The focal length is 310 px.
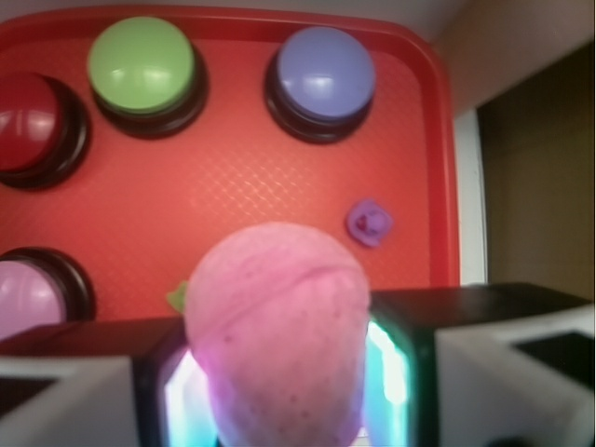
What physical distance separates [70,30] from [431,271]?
356 mm

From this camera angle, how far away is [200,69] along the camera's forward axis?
218mm

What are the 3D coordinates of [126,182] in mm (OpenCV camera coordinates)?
(-118, -34, 226)

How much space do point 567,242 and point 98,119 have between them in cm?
36.4

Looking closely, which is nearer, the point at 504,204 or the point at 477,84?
the point at 477,84

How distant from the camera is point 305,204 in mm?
245

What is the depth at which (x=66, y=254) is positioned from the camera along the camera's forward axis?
8.51 inches

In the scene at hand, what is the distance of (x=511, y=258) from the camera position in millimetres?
256

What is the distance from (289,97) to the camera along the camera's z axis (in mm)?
217

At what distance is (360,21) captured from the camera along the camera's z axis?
245mm

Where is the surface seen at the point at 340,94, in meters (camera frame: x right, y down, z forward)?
(0.041, -0.095, 0.217)

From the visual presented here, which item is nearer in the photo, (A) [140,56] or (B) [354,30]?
(A) [140,56]

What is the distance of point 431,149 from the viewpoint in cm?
25.9

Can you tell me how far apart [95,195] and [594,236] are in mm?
357

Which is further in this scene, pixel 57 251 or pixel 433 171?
pixel 433 171

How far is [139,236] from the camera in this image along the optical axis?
22.6 cm

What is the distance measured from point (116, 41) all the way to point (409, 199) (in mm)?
251
